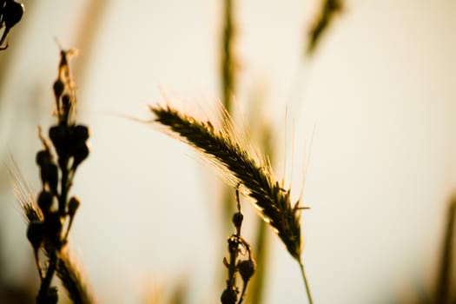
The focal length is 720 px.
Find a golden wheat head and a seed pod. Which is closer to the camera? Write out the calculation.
Golden wheat head: at (240, 172), depth ≈ 28.7 cm
Seed pod: at (53, 227), depth ≈ 24.1 cm
Depths: 24.1 < 28.7
Answer: seed pod
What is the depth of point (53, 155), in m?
0.252
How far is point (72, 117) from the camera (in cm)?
24.9
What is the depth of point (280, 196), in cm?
28.3
